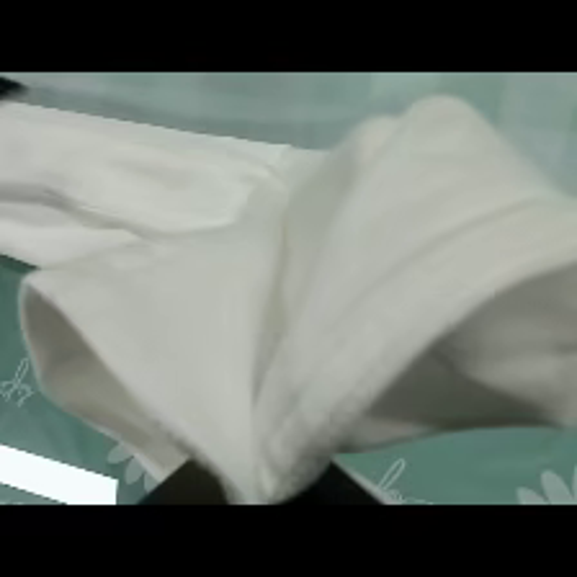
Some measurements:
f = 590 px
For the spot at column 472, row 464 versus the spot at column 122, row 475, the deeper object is the spot at column 122, row 475.
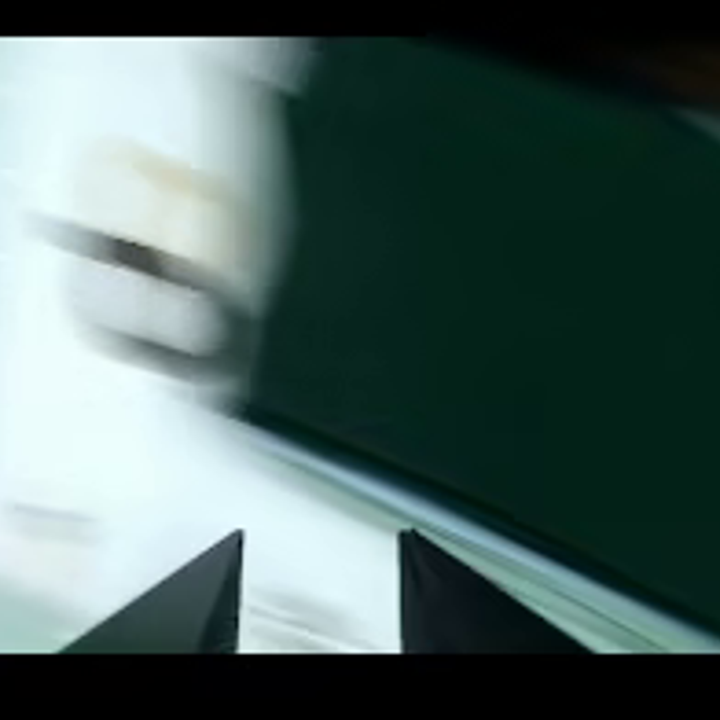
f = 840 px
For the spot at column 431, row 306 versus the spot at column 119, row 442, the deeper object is the spot at column 119, row 442.
